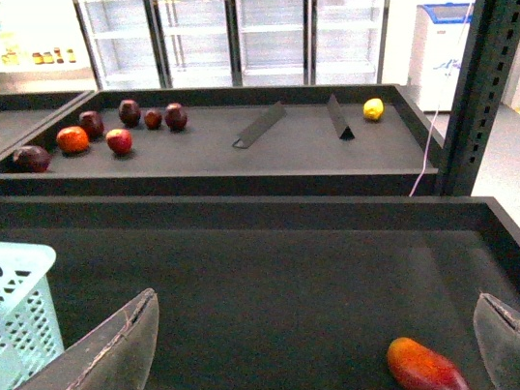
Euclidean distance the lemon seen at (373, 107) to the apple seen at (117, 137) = 84.7 centimetres.
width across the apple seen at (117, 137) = 7.2 centimetres.
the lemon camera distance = 134.0 centimetres.
